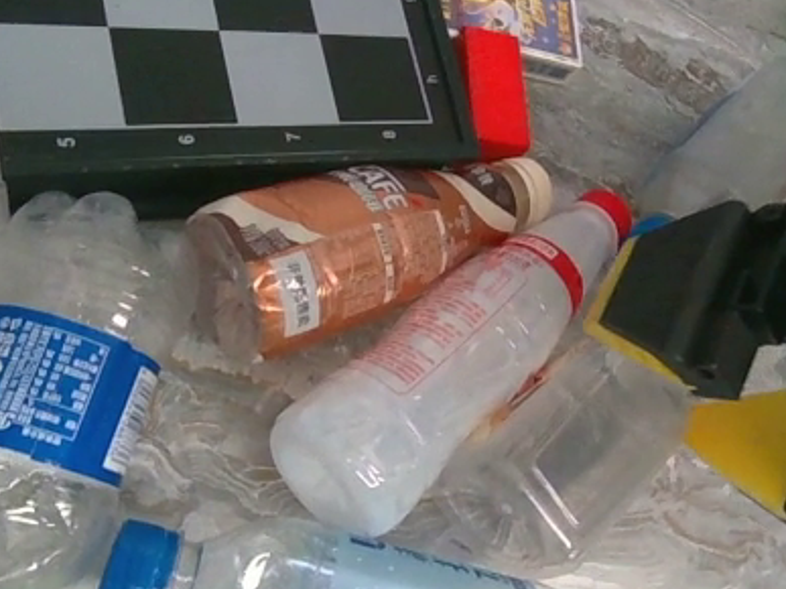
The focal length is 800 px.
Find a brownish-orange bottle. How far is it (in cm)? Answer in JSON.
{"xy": [307, 258], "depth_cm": 26.9}
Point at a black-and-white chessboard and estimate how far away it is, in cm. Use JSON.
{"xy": [204, 31], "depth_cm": 29.9}
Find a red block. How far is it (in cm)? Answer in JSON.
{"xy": [488, 55], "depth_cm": 36.8}
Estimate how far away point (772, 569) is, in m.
0.393
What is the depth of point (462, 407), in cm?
28.7
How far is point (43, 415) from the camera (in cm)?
22.8
